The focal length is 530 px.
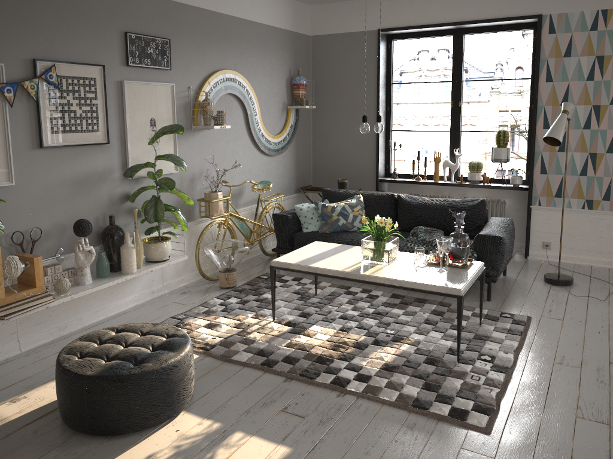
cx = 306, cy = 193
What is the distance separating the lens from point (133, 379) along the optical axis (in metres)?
2.64

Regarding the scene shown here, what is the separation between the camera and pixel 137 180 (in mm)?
4496

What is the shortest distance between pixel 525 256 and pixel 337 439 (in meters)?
4.02

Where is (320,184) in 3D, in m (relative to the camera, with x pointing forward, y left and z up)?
(7.11, -0.19, 0.12)

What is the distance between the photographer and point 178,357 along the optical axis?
2.83 m

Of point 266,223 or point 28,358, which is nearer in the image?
point 28,358

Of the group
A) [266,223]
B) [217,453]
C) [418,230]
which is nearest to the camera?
[217,453]

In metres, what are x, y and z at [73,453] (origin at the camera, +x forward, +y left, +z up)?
(2.56, 1.13, -1.26)

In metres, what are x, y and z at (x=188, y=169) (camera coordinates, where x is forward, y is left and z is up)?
(5.04, 1.12, 0.23)

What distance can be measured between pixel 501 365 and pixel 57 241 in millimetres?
3186

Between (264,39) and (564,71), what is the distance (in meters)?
3.23

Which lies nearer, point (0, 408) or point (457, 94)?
point (0, 408)

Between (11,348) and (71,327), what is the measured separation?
464 millimetres

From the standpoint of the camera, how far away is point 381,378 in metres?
3.20

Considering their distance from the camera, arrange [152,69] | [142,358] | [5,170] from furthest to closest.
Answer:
1. [152,69]
2. [5,170]
3. [142,358]

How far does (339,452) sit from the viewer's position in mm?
2546

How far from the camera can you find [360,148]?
676cm

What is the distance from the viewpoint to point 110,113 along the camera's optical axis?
4.20 metres

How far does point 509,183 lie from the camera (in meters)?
6.12

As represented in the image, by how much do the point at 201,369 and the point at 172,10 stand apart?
311 centimetres

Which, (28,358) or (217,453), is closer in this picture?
(217,453)

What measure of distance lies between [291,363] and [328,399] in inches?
18.5

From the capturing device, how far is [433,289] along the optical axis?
3.44 metres
